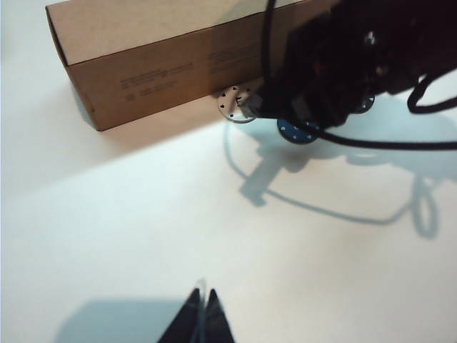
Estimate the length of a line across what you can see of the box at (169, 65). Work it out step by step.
Real size ~ 15.0 cm
Edges: (64, 65), (259, 65)
Size in pixels = 259 - 64 = 195 px
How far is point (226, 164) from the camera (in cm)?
25.0
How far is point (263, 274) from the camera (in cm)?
21.4
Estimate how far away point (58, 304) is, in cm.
19.7
